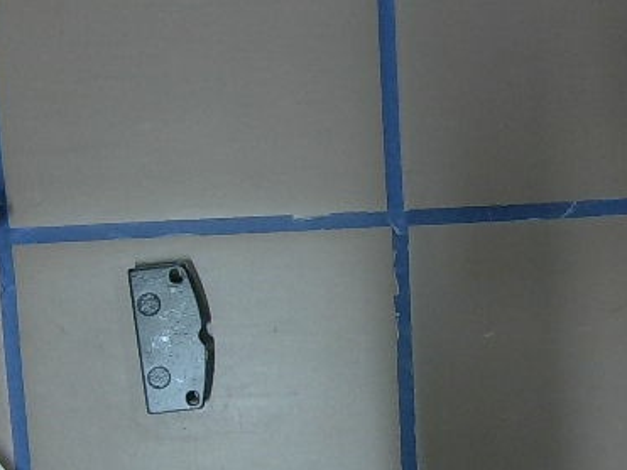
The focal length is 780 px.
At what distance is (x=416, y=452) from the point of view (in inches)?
18.78

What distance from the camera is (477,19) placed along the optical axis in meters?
0.468

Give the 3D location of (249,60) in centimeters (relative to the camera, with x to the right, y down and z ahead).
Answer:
(-3.8, -10.3, 47.8)

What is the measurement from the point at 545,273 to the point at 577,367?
62 millimetres

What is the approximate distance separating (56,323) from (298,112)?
0.196 meters

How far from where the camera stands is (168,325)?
0.476m

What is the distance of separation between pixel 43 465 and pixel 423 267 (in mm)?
268

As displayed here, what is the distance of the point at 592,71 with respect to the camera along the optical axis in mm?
464

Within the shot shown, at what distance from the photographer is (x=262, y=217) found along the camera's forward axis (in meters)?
0.480

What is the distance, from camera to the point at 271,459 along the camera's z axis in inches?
19.03

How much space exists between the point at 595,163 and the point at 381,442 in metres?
0.215

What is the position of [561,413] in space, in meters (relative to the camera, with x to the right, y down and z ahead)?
(0.154, 0.110, 0.470)

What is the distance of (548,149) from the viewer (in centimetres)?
46.7

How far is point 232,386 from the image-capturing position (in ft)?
1.587

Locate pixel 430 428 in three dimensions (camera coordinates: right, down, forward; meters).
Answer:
(0.072, 0.120, 0.476)

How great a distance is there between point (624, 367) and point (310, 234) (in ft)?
0.689

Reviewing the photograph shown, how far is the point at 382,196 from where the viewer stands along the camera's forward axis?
475mm

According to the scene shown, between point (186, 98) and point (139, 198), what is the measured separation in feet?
0.217
